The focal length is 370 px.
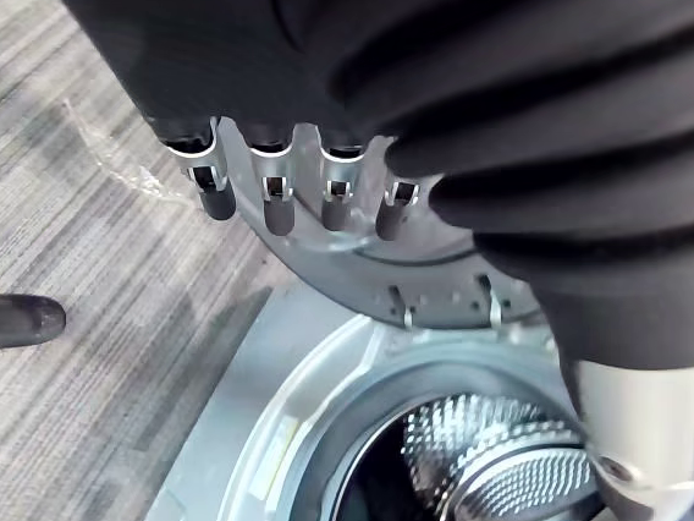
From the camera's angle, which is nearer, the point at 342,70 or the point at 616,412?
the point at 342,70

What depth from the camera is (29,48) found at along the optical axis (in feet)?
1.716

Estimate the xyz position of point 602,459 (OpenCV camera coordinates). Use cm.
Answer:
(9.7, 7.6, 13.5)

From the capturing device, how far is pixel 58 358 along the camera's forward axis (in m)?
0.498

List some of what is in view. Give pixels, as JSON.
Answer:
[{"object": "ribbed metal drum", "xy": [490, 473]}]

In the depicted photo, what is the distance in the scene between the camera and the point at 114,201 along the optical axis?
1.856ft

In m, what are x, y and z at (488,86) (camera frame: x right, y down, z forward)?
(0.024, -0.029, 0.063)

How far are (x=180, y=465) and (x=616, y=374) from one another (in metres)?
0.609

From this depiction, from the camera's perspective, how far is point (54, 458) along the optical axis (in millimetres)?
479

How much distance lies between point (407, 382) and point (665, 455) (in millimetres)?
261

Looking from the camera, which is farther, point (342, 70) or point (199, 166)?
point (199, 166)

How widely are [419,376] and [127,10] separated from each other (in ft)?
1.158

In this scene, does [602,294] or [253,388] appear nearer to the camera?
[602,294]

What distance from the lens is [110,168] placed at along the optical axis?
1.866 ft

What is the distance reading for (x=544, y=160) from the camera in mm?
71

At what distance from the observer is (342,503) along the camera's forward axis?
14.81 inches

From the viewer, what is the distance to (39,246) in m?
0.502

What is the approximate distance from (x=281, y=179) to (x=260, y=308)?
1.859 feet
